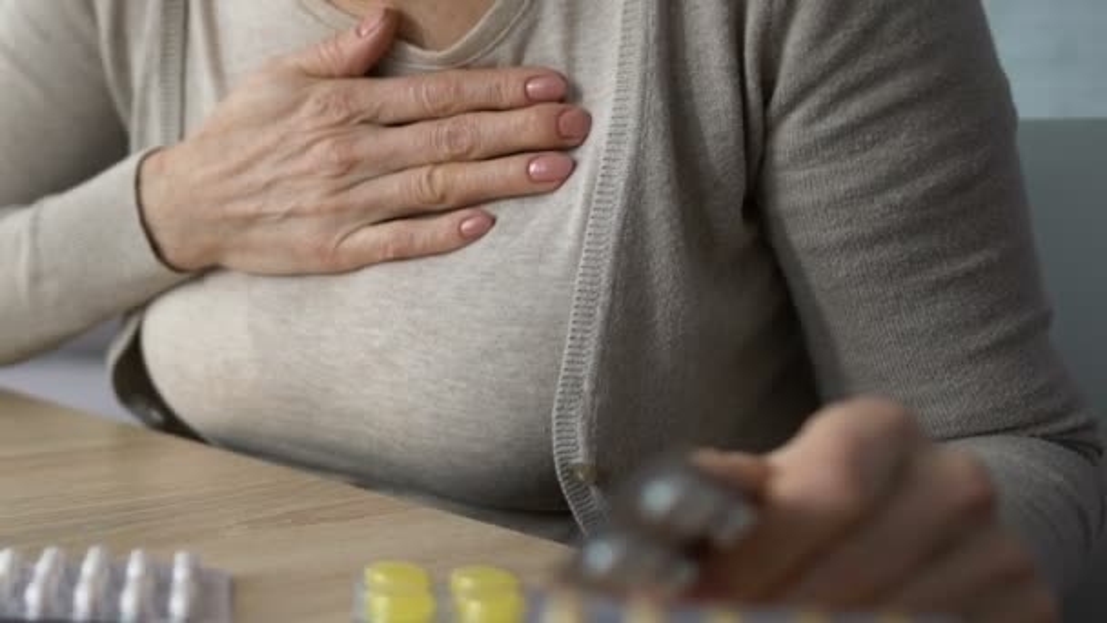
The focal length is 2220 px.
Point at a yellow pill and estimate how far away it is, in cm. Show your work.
Position in the image: (481, 580)
Edges: (450, 582), (517, 580)
Span in the image = sqrt((517 - 450)**2 + (582 - 580)**2) = 67 px
Real span ~ 1.5 cm
Distance = focal length * real span / span in the image = 2220 * 1.5 / 67 = 49.7 cm
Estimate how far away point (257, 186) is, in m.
0.715
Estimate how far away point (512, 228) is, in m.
0.669
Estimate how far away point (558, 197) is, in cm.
66.4
